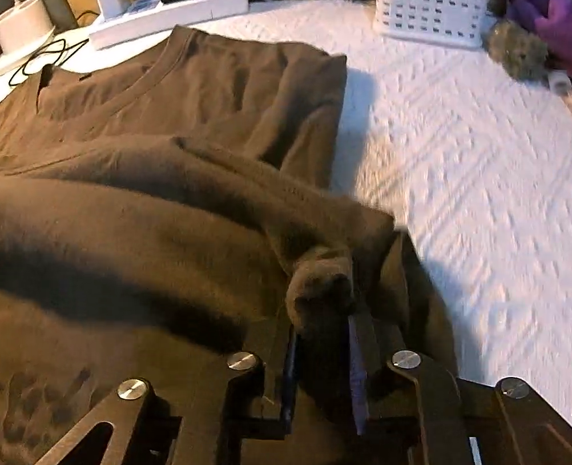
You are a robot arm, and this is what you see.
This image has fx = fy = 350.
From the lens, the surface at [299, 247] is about 13.6 centimeters away.
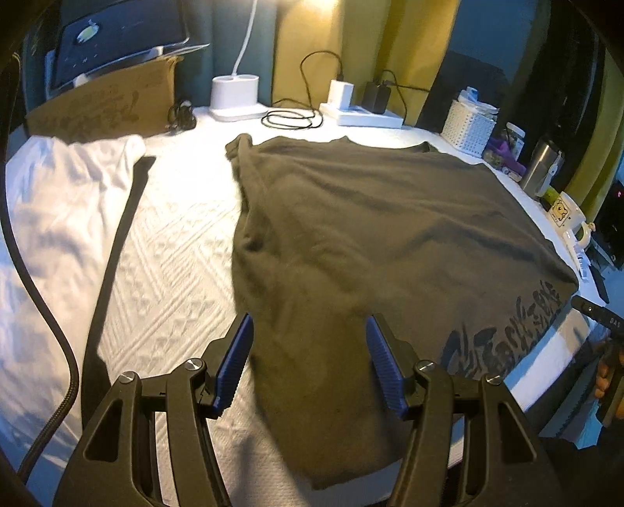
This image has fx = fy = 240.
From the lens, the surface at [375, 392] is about 11.2 centimeters away.
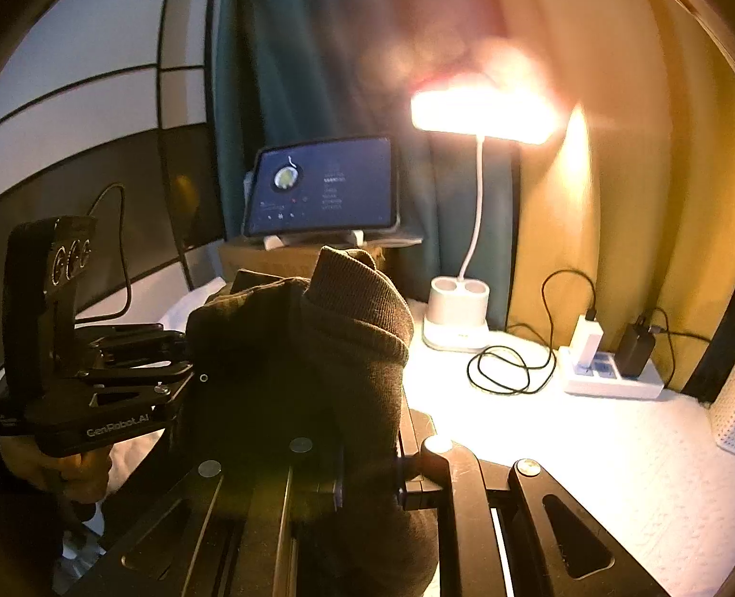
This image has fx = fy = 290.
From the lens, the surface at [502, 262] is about 36.4 centimeters away.
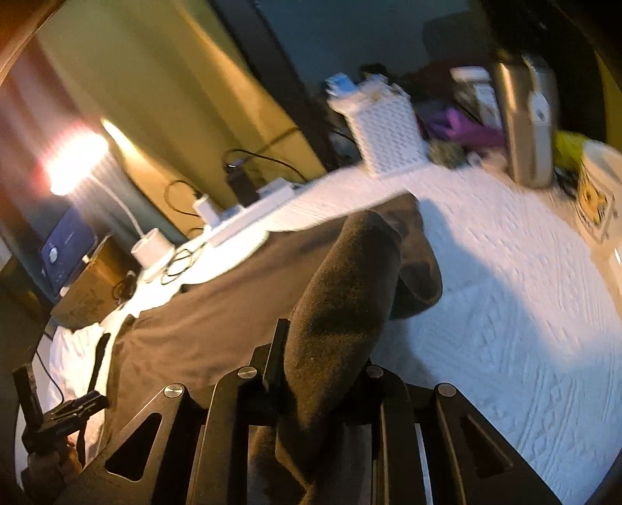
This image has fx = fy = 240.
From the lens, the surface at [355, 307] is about 8.6 centimeters away.
